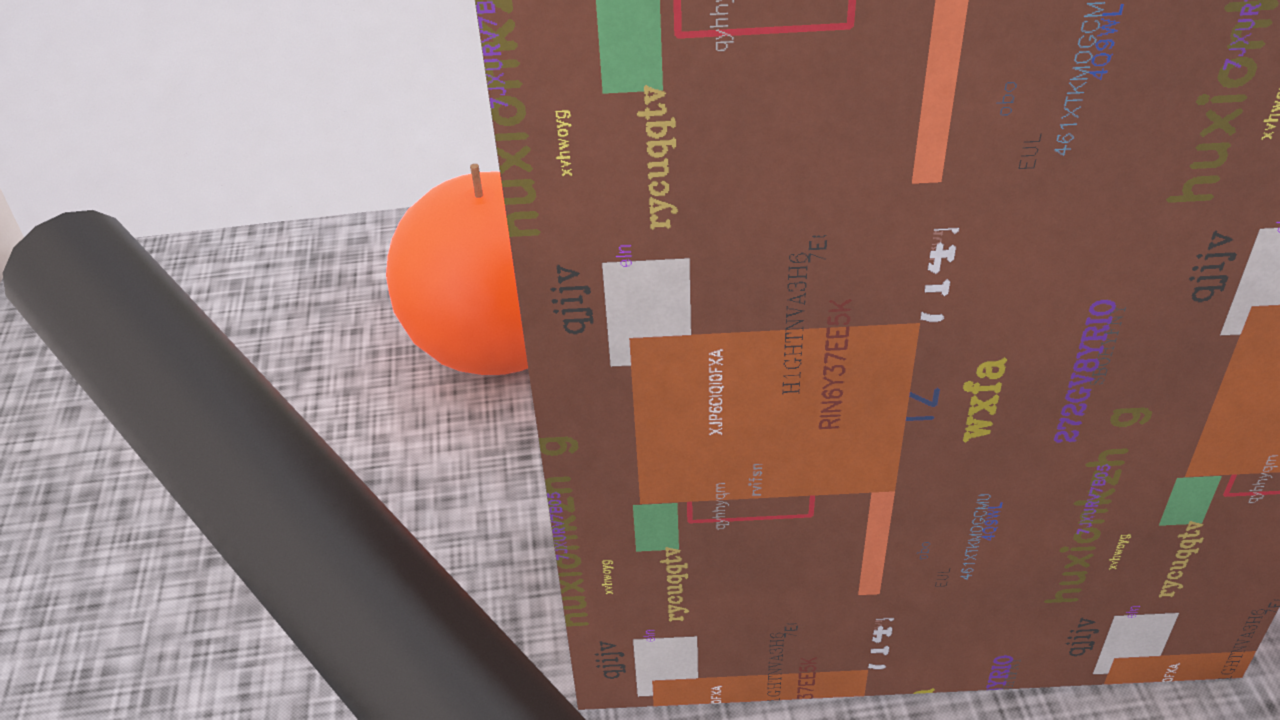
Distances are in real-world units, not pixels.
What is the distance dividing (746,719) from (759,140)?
0.16 metres

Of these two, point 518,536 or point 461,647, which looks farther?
point 518,536

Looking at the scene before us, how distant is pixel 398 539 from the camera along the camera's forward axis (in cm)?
16.9

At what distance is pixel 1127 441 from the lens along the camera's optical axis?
232 millimetres

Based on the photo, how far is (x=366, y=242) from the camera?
0.43 meters

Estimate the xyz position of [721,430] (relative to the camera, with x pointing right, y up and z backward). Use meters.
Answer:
(0.015, -0.013, -0.227)

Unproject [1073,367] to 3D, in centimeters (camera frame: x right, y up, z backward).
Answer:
(7.7, -0.1, -21.9)

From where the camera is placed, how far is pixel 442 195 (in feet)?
1.16

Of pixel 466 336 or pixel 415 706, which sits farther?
pixel 466 336

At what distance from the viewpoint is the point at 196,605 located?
32.0 cm

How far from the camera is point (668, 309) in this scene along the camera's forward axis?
0.21 metres

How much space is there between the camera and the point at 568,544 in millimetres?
249

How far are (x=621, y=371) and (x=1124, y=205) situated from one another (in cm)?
8.7

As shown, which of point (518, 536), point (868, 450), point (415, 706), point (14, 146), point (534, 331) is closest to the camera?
point (415, 706)

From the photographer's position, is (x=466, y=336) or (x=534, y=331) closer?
(x=534, y=331)

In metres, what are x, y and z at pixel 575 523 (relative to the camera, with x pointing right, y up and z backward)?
(-0.013, -0.033, -0.244)

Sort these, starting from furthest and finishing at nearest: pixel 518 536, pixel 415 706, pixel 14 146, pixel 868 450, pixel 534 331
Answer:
pixel 14 146 > pixel 518 536 > pixel 868 450 > pixel 534 331 > pixel 415 706

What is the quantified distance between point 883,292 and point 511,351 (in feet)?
0.54

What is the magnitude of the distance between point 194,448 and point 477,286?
0.554 ft

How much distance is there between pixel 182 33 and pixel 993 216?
2.07 metres

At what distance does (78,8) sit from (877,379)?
2.23 metres

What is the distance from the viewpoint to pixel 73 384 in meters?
0.38

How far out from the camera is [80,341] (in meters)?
0.19
